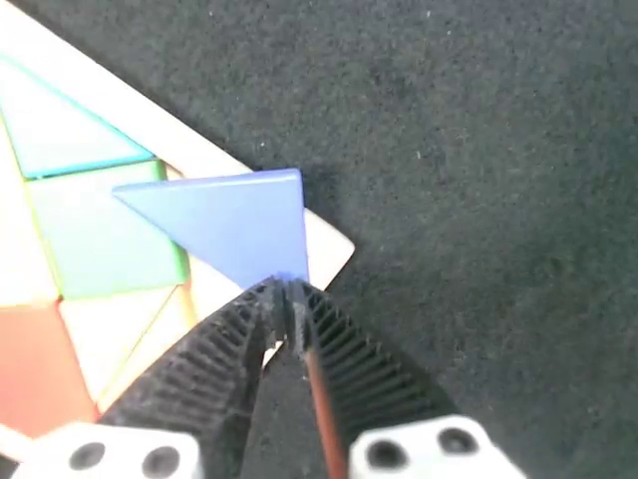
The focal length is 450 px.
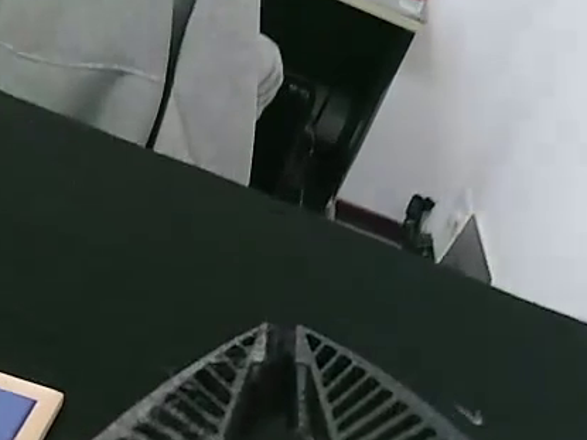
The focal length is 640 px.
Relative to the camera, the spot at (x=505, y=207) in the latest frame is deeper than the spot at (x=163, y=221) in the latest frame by 110.0 centimeters.
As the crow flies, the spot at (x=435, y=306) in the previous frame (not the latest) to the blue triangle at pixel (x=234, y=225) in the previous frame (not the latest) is 6.7 centimeters.
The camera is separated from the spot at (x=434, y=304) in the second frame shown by 49.4 centimeters.
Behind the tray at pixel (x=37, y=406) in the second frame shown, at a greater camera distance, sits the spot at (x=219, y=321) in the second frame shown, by 8.5 centimeters.
